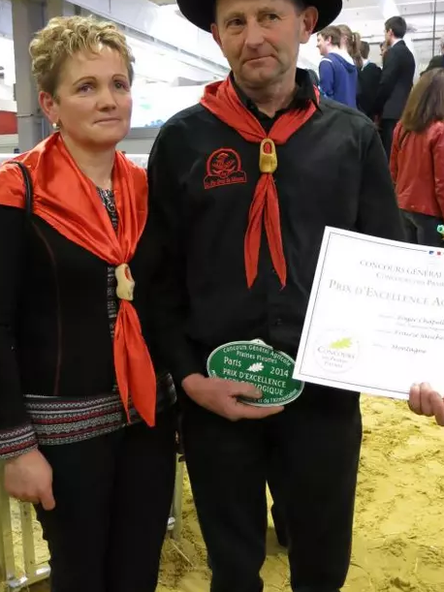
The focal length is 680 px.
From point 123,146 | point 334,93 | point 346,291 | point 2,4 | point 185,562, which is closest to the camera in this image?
point 346,291

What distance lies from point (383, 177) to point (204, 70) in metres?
14.2

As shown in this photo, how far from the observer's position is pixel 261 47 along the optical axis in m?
1.23

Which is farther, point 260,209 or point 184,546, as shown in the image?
point 184,546

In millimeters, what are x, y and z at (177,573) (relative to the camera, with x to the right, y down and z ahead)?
(-141, 896, 2271)

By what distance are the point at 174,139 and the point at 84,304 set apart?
369mm

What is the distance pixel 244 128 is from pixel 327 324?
1.33ft

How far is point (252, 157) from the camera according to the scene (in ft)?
4.21

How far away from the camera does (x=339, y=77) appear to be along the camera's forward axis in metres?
3.88

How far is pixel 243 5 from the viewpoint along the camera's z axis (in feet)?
4.09

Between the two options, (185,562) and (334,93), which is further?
(334,93)

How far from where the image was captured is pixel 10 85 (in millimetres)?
17743

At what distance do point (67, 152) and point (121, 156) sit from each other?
134mm

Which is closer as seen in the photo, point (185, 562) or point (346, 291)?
point (346, 291)

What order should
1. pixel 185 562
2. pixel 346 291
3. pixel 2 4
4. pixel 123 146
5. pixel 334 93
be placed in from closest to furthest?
1. pixel 346 291
2. pixel 185 562
3. pixel 334 93
4. pixel 123 146
5. pixel 2 4

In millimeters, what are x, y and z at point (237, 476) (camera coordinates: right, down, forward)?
(30, 351, 1355)

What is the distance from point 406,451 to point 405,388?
2080mm

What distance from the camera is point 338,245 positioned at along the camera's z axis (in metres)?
1.20

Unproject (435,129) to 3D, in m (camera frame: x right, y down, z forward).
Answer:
(1.16, -0.90, 3.61)

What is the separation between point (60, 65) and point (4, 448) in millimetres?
734

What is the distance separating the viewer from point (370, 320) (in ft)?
3.91

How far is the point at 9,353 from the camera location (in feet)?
4.12

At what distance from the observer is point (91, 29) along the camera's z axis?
1.32 meters
